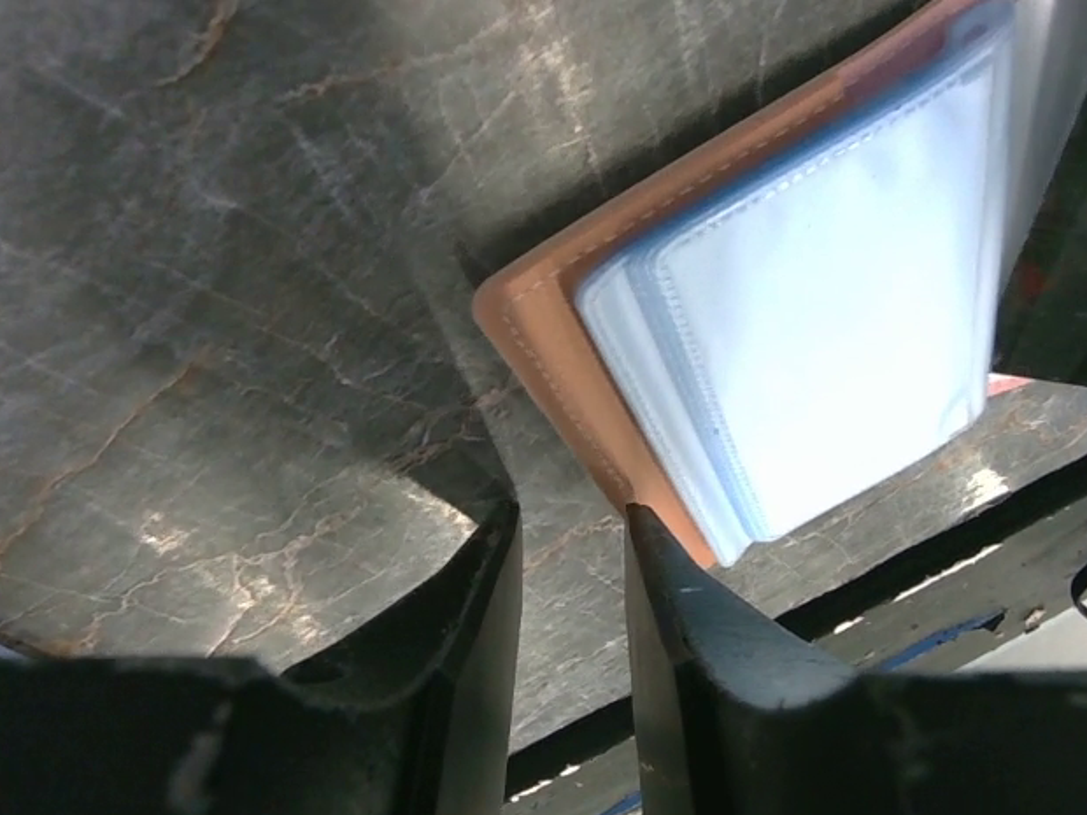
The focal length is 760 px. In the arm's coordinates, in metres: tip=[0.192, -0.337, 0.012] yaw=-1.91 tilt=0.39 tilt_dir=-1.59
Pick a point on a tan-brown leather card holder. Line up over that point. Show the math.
Tan-brown leather card holder: pixel (525, 314)
Going straight down, the gripper lands at: (563, 500)
Offset right in the image ≈ -0.008 m
Offset up in the image ≈ 0.052 m
Image right, in the arm's axes = (cos(yaw), sin(yaw)) = (cos(-1.91), sin(-1.91)) = (-0.333, -0.943)
Image up, in the arm's axes = (-sin(yaw), cos(yaw)) = (0.943, -0.333)
Move = offset right × image right + offset up × image up = -0.008 × (-0.333, -0.943) + 0.052 × (0.943, -0.333) = (0.052, -0.010) m
Target = tip + move = (0.192, -0.337) + (0.052, -0.010) = (0.244, -0.347) m
Length of the move = √(0.052² + (-0.010)²) = 0.053 m
Already lined up (within 0.02 m)? 0.053 ≥ 0.02, so no
